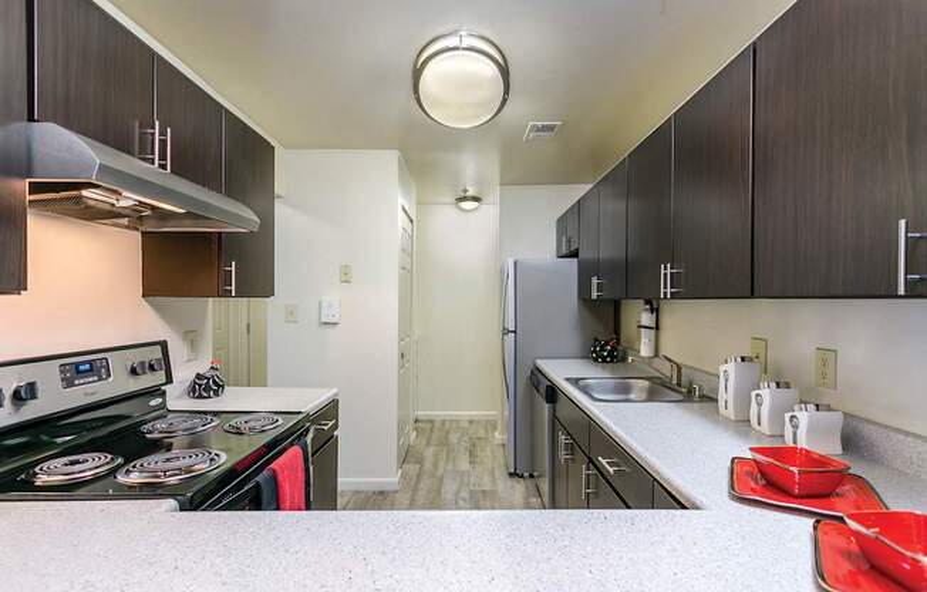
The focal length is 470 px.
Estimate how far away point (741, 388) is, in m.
1.706
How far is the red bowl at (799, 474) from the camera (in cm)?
102.1
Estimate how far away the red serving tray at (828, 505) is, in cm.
102.3
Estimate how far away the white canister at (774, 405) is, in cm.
150.8
